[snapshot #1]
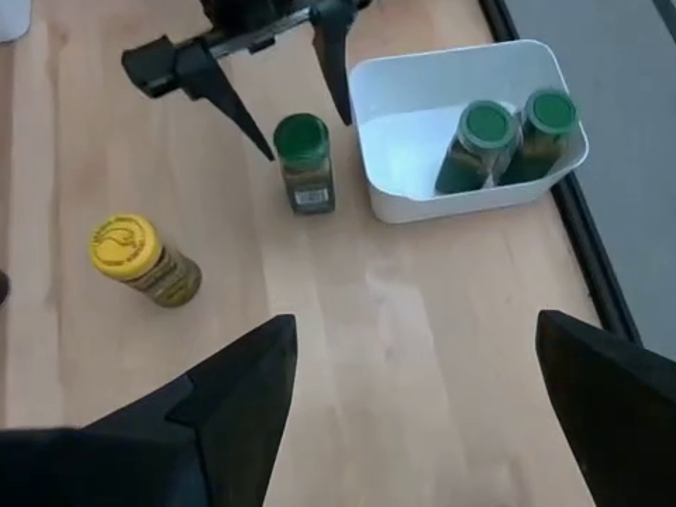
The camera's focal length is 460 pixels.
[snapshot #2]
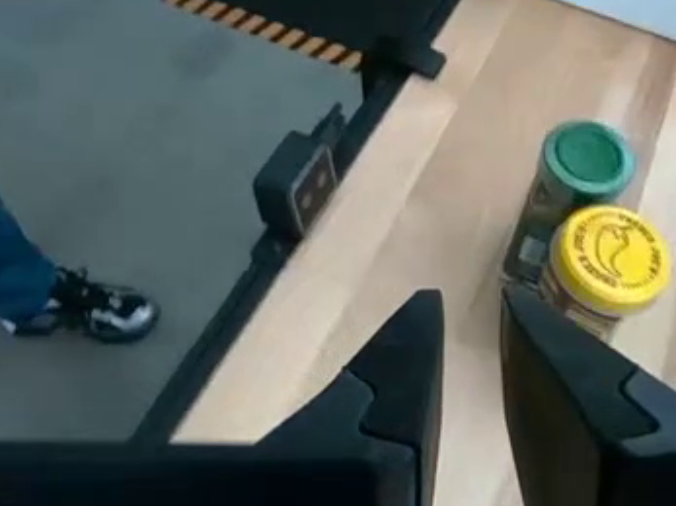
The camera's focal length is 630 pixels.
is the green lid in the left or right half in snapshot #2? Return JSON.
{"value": "right"}
